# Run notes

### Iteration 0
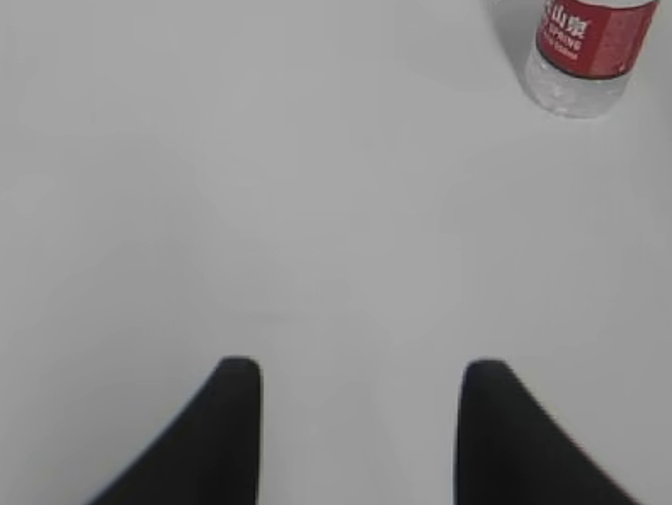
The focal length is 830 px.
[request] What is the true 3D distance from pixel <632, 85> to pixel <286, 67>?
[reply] 220 millimeters.

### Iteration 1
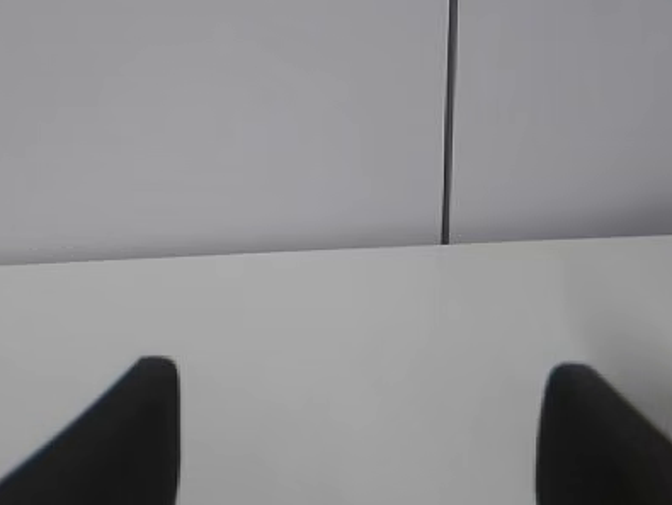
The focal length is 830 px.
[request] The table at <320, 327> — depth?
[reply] 583 millimeters.
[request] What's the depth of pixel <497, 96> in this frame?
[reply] 632 millimeters.
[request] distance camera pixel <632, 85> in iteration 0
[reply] 523 millimeters.

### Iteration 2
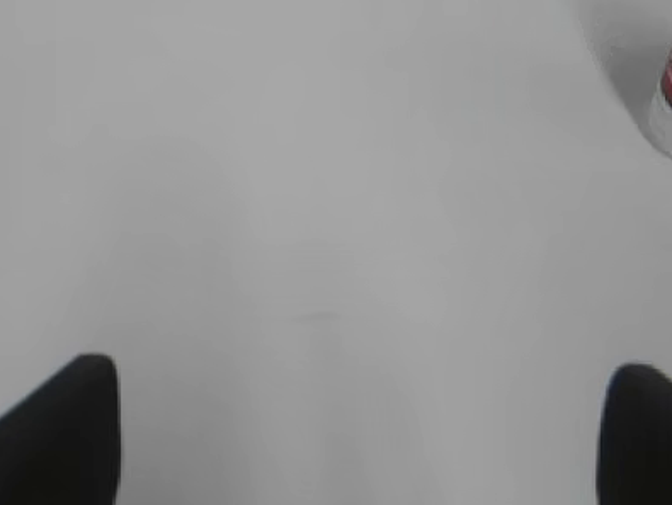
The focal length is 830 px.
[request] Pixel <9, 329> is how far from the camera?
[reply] 413 millimeters.
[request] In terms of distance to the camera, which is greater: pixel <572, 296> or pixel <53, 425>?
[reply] Pixel <572, 296>.
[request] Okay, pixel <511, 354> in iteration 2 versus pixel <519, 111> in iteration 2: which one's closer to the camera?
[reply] Pixel <511, 354> in iteration 2.
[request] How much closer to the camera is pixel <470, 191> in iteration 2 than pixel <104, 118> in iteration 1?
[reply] 162 millimeters.
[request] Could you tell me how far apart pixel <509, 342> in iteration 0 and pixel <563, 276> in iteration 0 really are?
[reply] 52 millimeters.
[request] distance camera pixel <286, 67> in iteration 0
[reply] 525 millimeters.
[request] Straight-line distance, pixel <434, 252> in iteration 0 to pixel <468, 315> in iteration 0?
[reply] 41 millimeters.
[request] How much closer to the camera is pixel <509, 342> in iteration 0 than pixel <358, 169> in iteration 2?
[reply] 66 millimeters.
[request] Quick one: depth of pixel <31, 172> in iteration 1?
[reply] 640 millimeters.
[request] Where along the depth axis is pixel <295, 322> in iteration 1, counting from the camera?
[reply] 587 millimeters.
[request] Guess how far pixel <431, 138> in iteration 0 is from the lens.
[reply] 489 millimeters.
